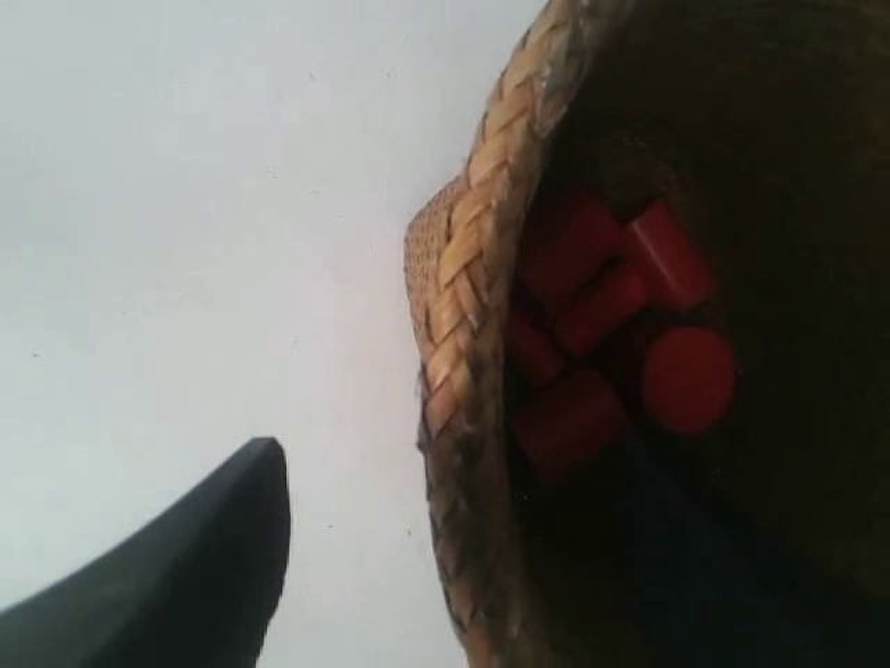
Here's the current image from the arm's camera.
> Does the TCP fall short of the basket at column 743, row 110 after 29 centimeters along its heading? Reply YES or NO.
NO
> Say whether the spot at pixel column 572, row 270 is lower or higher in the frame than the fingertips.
Higher
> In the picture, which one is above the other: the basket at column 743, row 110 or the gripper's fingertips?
The basket at column 743, row 110
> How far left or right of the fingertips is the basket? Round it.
Right 13 centimeters
